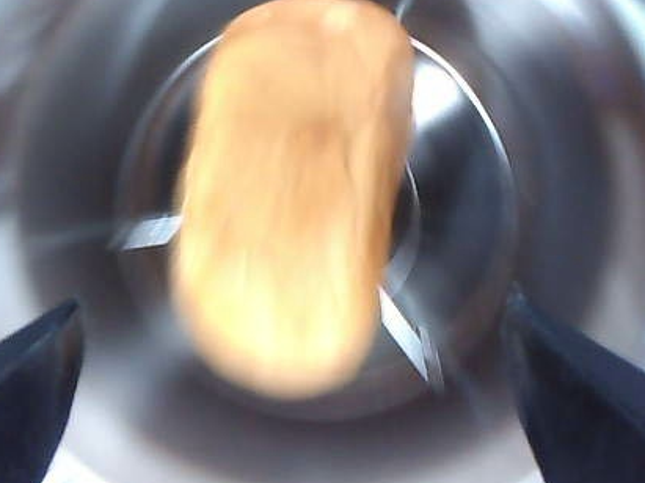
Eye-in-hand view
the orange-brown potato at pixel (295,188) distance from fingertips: 3.4 centimeters
